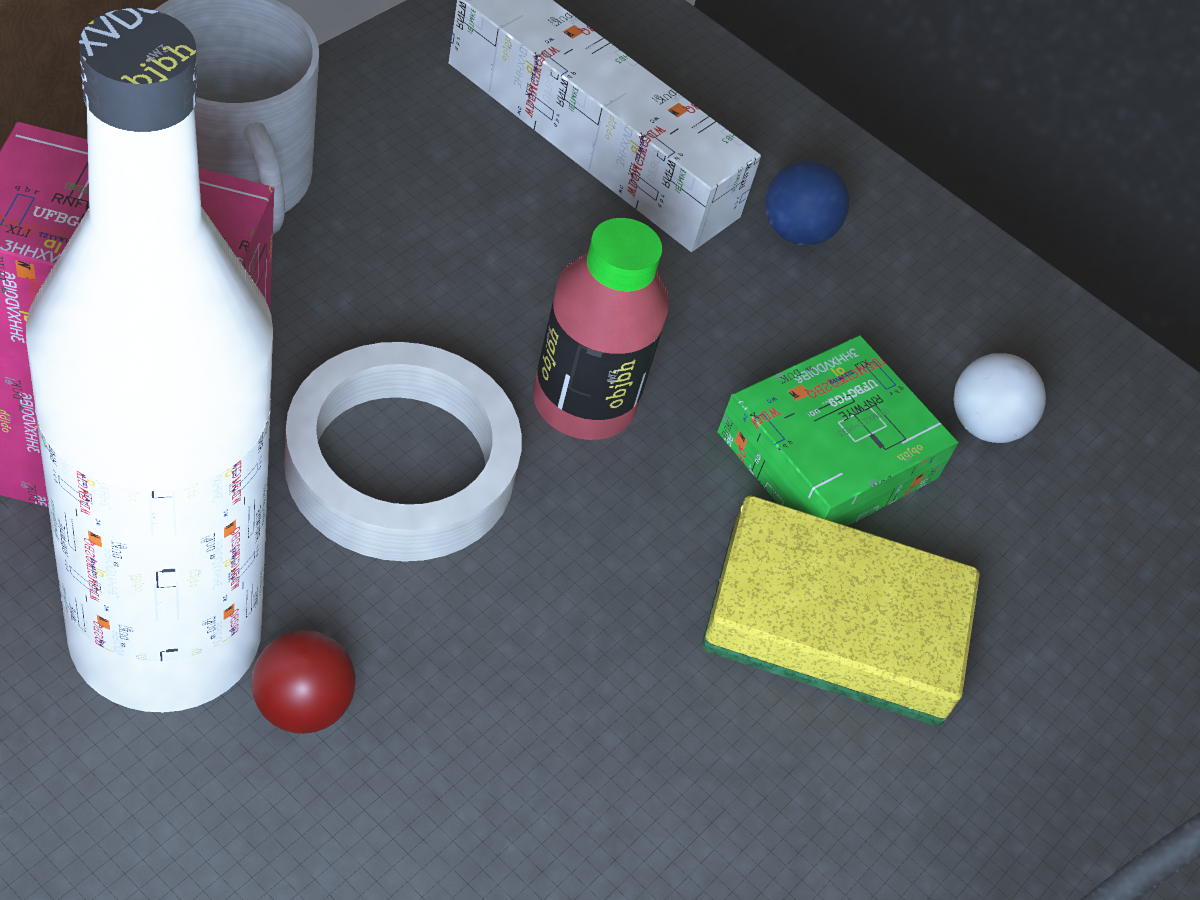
* **viewer distance to the box at (837, 434):** 0.78 meters
* **farther from camera (the point at (180, 311) vs the sponge at (844, 611)):** the sponge at (844, 611)
* **depth excess of the point at (254, 3) over the point at (40, 465):** 0.13 meters
* **the ball at (303, 682) z-depth:** 0.65 meters
* **estimated depth of the point at (1155, 673):** 0.76 meters
* **the point at (1094, 490) distance from lens:** 0.82 meters
* **the point at (913, 439)/the point at (259, 280) closer to camera:** the point at (259, 280)
* **Euclidean the box at (837, 434)–the ball at (303, 682):** 0.27 meters
